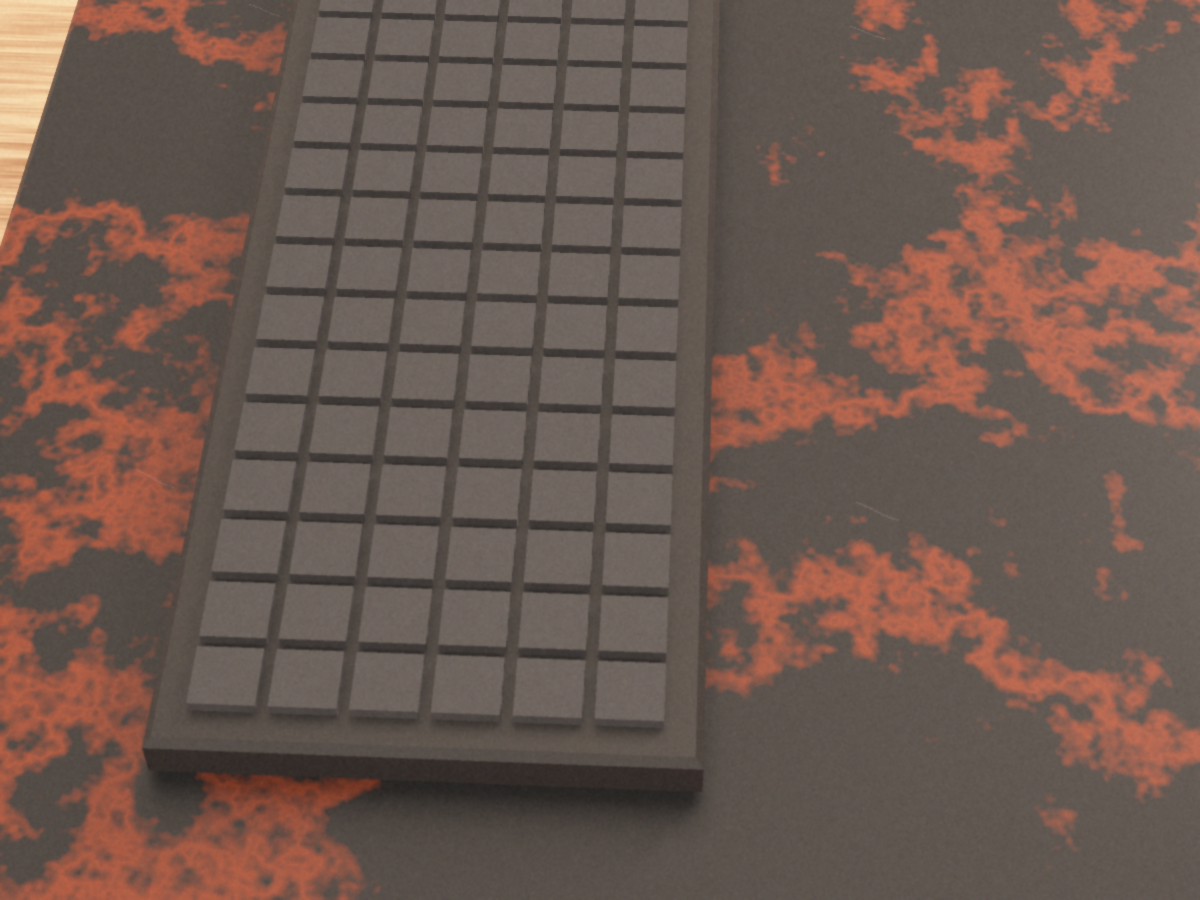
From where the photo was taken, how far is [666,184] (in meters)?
0.638

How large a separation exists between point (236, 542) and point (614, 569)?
93 mm

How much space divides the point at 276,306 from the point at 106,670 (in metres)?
0.112

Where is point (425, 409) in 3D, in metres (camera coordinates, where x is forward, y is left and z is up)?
(0.586, 0.045, 0.010)

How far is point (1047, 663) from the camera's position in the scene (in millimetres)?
556

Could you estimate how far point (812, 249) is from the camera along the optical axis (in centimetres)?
64.5

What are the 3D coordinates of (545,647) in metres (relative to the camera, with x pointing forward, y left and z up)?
(0.539, 0.013, -0.047)

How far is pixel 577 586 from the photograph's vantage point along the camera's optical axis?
55.1 cm

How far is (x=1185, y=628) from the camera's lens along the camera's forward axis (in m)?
0.562

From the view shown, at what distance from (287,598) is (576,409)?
92 mm

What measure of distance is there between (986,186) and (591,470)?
0.164m

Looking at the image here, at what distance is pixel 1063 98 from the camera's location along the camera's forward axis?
68.5 cm

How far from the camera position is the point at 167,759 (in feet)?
1.742

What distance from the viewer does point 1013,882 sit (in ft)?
1.700

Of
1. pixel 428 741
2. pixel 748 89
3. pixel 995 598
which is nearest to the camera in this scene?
pixel 428 741

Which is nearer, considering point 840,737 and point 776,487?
point 840,737

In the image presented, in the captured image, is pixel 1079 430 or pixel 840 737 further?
pixel 1079 430

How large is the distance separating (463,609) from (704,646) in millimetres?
58

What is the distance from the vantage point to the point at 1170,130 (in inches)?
26.61

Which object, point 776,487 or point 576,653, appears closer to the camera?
point 576,653

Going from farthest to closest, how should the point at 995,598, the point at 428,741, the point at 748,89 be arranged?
1. the point at 748,89
2. the point at 995,598
3. the point at 428,741

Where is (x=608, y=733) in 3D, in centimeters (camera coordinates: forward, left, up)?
(52.7, -0.2, -6.6)

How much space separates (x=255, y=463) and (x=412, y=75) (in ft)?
0.490
